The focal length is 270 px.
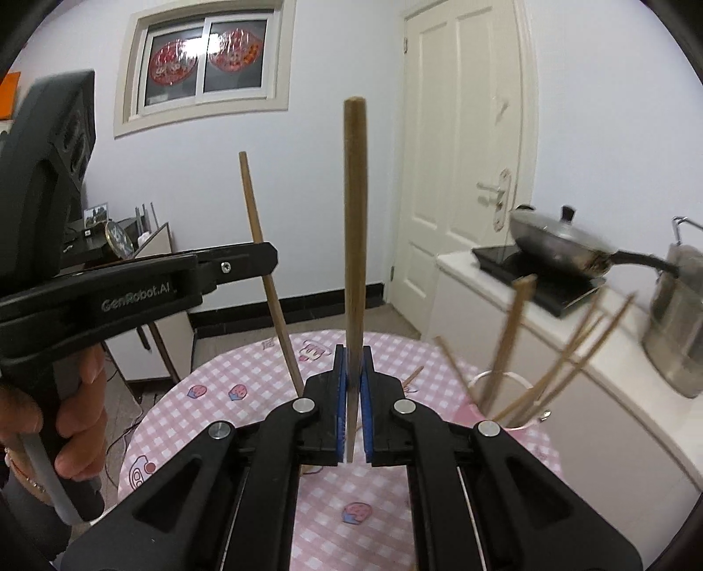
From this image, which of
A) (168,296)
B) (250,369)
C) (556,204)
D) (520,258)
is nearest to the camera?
(168,296)

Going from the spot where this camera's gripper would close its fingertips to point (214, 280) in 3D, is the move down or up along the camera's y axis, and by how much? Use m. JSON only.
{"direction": "up", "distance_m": 0.039}

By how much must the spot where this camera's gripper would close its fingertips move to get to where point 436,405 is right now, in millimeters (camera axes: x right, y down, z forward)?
(117, 128, 206)

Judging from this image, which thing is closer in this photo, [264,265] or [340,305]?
[264,265]

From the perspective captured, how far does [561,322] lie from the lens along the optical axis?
1.309ft

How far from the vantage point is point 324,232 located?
1.649 m

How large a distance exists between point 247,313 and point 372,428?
5.712ft

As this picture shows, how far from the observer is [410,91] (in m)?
1.262

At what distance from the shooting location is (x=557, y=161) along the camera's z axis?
64.5 centimetres

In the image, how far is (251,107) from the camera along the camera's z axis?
117.6cm

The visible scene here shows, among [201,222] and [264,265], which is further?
[201,222]

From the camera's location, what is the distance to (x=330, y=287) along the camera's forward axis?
1.837 m

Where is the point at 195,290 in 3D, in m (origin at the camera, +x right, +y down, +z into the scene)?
(-0.056, 0.002, 0.088)

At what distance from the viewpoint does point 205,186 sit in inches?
50.26

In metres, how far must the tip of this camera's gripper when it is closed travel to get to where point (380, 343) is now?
0.339

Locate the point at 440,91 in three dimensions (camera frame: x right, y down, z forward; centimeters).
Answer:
(45.4, -98.7, 106.1)

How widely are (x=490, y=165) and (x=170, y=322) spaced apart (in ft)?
5.318

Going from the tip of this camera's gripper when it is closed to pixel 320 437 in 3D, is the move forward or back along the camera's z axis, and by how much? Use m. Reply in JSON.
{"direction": "back", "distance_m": 0.062}

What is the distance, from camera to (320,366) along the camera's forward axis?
406mm

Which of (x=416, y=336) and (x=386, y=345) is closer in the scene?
(x=386, y=345)

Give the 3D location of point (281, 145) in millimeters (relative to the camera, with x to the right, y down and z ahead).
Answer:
(-379, -781, 1329)

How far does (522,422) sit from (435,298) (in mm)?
512

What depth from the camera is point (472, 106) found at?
35.97 inches

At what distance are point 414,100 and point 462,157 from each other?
531mm

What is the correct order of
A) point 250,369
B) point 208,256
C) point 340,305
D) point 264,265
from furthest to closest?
point 340,305 > point 250,369 > point 264,265 > point 208,256

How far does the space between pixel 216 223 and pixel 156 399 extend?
3.319ft

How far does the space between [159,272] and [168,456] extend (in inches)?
12.18
